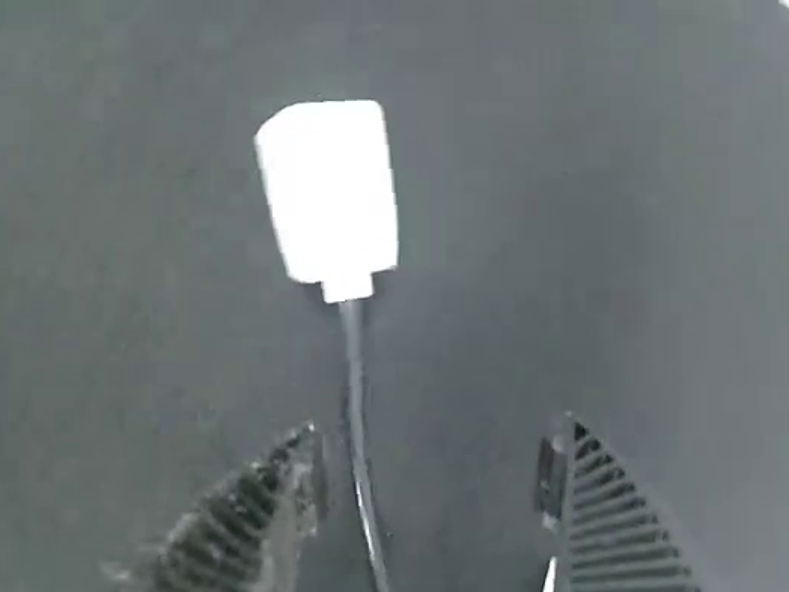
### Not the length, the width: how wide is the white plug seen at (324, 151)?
3.8 cm wide.

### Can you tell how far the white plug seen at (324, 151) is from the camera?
I'd estimate 20.1 cm.

